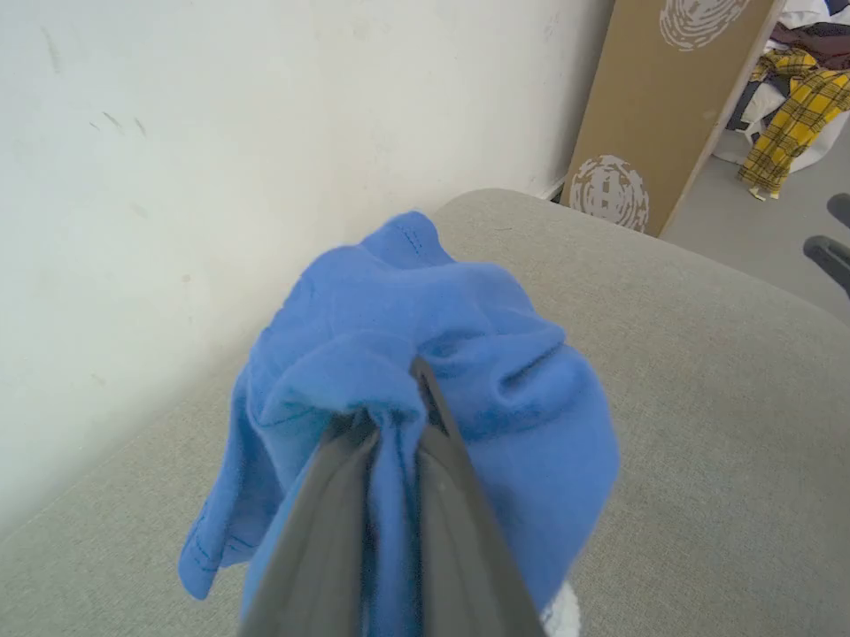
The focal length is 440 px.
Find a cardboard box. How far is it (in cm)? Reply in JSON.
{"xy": [681, 51], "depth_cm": 76.0}
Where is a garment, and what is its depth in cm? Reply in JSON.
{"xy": [827, 91], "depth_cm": 140.3}
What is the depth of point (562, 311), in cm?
44.9
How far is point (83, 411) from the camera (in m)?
0.45
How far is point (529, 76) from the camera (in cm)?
77.2
